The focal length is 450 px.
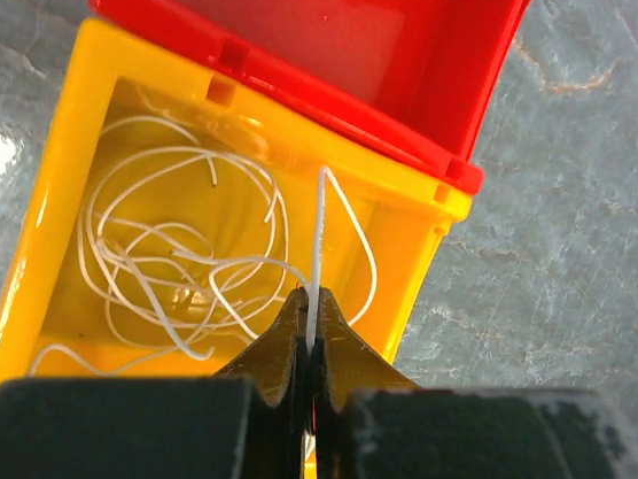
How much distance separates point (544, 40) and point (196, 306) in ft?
0.876

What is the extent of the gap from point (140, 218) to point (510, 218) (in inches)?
9.38

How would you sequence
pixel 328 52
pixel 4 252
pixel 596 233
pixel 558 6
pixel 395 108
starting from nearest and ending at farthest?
pixel 4 252, pixel 328 52, pixel 395 108, pixel 558 6, pixel 596 233

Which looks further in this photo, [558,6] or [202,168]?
[558,6]

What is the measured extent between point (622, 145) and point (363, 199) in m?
0.257

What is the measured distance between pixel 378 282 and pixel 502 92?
14.8cm

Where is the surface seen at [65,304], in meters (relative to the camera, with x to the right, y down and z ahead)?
(-0.103, 0.026, 0.180)

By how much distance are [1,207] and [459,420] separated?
185 millimetres

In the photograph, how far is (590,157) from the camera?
338mm

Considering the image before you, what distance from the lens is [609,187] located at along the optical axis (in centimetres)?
36.1

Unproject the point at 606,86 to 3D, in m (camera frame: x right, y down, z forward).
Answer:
(0.211, -0.112, 0.329)

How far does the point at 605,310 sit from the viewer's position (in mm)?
401

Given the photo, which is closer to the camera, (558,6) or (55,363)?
(55,363)

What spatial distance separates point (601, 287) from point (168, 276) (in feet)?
1.210

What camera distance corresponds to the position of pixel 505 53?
0.215m

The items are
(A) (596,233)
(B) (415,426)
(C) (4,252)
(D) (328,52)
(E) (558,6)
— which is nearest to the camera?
(B) (415,426)

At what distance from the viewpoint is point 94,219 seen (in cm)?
17.6

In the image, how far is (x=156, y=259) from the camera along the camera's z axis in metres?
0.190

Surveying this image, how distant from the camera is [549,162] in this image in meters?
0.316

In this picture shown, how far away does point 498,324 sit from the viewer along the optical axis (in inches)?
12.92

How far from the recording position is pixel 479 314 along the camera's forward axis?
0.314m

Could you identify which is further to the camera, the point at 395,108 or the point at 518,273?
the point at 518,273

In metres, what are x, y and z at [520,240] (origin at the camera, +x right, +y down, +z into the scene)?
(0.143, 0.001, 0.319)
